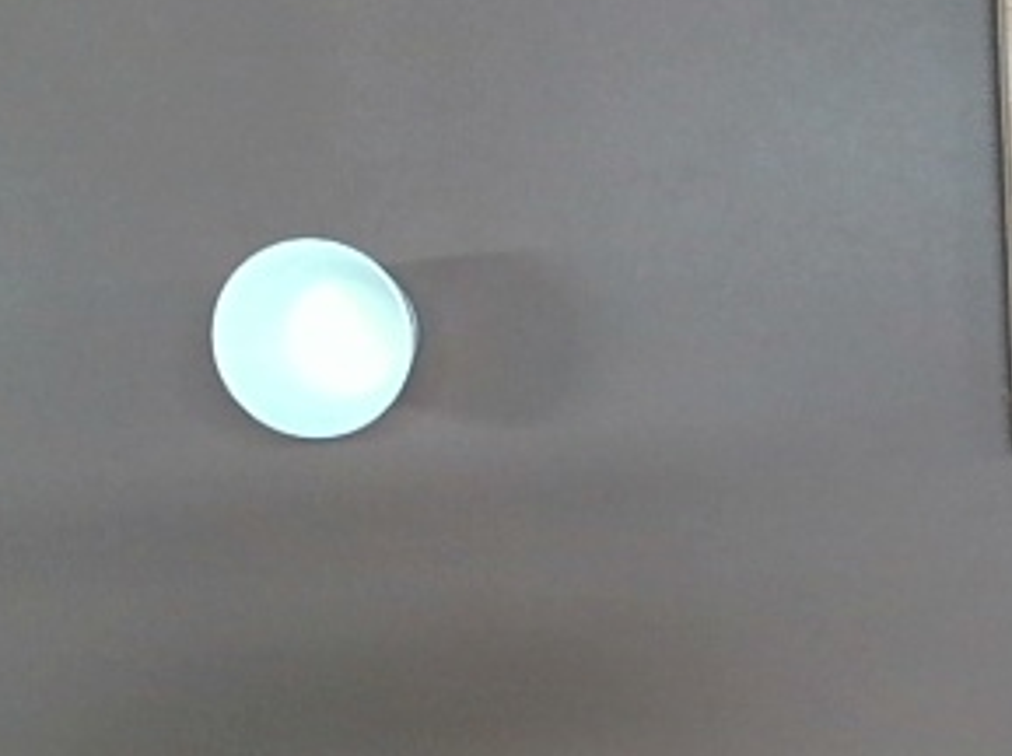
Sweeping sideways from the photo's centre, which direction gets you to the edge without ever passing the white cup, right or left? right
Suppose a half-photo thumbnail must exclude the white cup. Which half, left or right, should it show? right
